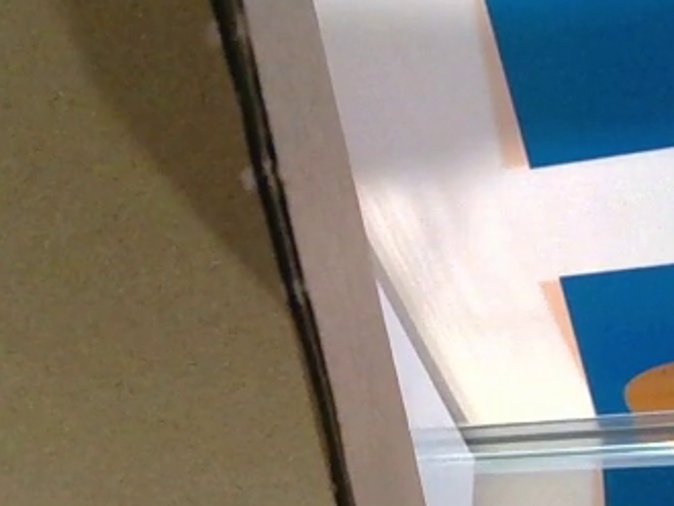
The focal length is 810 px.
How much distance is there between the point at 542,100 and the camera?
1.570 feet

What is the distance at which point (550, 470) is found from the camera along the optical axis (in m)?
0.821

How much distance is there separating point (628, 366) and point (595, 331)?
0.070 meters

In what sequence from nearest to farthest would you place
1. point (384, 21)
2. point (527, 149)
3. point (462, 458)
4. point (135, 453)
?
point (135, 453) < point (384, 21) < point (527, 149) < point (462, 458)

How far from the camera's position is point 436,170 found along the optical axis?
0.538 meters

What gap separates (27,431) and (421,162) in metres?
0.423

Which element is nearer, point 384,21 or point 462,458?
point 384,21

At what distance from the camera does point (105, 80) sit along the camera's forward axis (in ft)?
0.346

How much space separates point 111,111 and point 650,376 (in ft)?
2.315

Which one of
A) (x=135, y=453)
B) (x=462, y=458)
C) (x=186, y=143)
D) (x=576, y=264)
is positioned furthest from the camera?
(x=462, y=458)

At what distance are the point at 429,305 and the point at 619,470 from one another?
0.304 m

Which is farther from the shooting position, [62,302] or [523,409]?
[523,409]

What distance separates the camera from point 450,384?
0.773 metres

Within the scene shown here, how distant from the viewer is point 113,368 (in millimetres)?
124

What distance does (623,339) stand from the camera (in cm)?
67.6

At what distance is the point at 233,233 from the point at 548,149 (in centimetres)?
43.4

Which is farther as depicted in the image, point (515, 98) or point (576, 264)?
point (576, 264)

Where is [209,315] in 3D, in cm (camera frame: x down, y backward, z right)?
(0.9, -11.5, -1.8)

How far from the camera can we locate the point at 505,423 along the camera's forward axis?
83.1cm

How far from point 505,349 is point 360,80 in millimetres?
329

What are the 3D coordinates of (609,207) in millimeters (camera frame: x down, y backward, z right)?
(-32, -545, 188)

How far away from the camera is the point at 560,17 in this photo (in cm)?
43.0

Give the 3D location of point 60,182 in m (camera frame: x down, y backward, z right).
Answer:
(-0.010, -0.114, -0.038)
